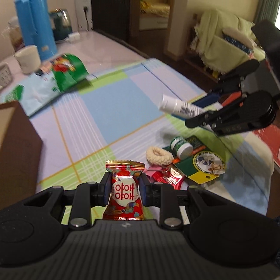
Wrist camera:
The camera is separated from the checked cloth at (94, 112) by 348 mm.
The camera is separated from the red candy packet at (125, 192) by 143 mm.
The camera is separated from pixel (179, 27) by 1664 mm.
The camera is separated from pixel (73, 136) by 306 mm.
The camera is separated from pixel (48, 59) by 498 mm.
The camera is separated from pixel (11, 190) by 156 mm.
